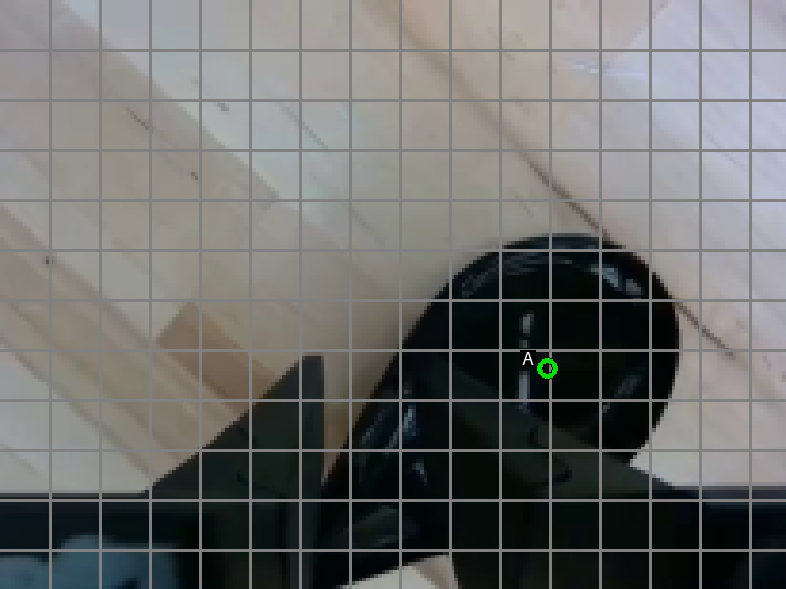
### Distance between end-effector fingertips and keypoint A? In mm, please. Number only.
32

